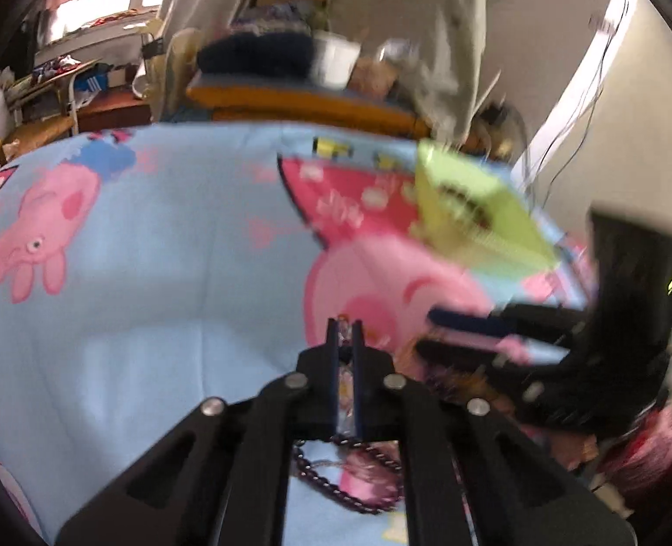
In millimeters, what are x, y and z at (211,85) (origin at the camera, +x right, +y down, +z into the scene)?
(-175, -257, 275)

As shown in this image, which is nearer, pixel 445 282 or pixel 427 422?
pixel 427 422

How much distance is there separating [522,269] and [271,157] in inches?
11.05

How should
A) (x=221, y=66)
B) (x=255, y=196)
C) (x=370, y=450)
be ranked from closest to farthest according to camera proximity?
(x=370, y=450) < (x=255, y=196) < (x=221, y=66)

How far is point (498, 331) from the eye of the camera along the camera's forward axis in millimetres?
147

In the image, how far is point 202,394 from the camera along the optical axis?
4.57 inches

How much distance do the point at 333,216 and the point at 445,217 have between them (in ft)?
0.308

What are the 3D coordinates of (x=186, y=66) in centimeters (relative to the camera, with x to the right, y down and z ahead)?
(-53.8, -72.4, 62.9)

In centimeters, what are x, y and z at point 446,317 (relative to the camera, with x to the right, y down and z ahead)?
(7.2, 2.9, 16.3)

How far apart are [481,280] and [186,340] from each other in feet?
0.827

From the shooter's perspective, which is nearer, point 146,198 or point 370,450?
point 370,450

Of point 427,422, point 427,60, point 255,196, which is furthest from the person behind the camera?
point 427,60

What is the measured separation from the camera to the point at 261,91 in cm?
30.3

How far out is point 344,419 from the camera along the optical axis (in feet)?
0.414

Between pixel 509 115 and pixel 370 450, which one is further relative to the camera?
pixel 509 115

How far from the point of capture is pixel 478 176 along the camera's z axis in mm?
310

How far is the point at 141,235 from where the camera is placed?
0.509 feet

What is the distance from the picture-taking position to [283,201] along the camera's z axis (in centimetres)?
21.9

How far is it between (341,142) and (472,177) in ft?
0.601

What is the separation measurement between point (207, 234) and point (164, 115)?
0.960 metres

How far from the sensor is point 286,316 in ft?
0.522

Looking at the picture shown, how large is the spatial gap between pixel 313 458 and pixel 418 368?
0.088m

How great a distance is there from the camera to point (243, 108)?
0.314m
